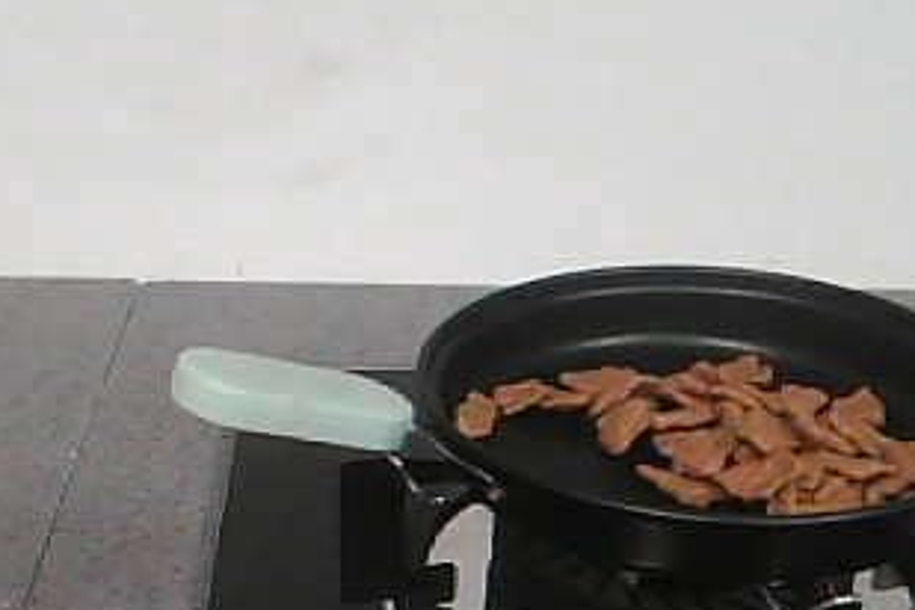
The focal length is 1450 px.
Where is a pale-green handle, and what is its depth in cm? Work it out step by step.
Location: (229, 389)
Edge pixels: (172, 379), (414, 422)
Apparent span = √((414 − 172)² + (422 − 379)²) = 246 px
Physical span ≈ 6.3 cm
Distance = focal length × physical span / apparent span = 1450 × 6.3 / 246 = 37.1 cm
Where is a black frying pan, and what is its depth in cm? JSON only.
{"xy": [655, 318], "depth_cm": 48.4}
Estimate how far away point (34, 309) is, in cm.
67.1
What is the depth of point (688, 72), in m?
0.64
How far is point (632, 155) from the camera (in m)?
0.66
